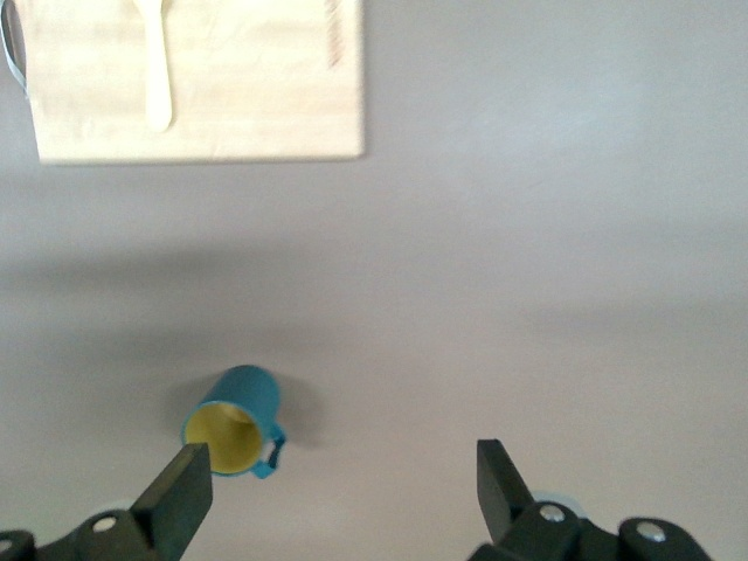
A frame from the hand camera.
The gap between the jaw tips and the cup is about 37.4 centimeters.
